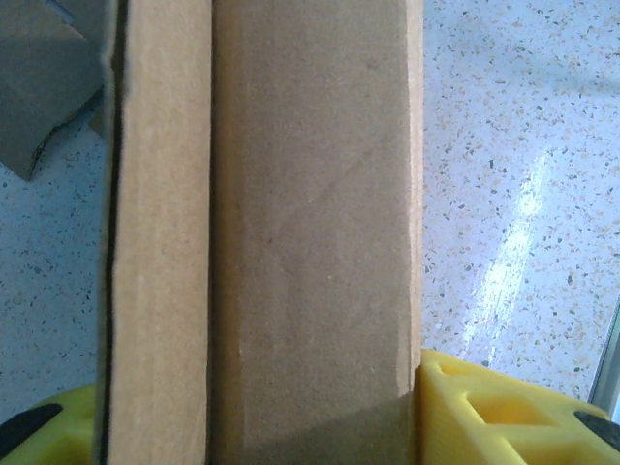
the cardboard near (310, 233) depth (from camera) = 7 centimetres
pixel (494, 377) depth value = 7 centimetres
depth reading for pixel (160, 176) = 5 centimetres
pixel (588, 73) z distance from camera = 24 centimetres
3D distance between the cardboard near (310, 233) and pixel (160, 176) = 3 centimetres
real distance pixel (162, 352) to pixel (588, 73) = 30 centimetres
